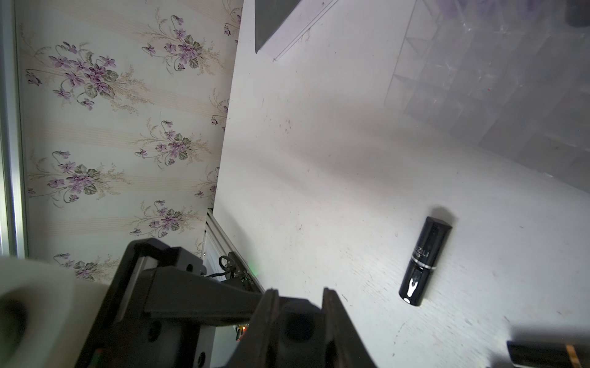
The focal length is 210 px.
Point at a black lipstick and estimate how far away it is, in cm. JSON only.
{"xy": [435, 229], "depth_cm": 17.5}
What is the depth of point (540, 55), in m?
0.143
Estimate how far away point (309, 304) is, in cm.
7.6
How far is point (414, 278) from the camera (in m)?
0.187
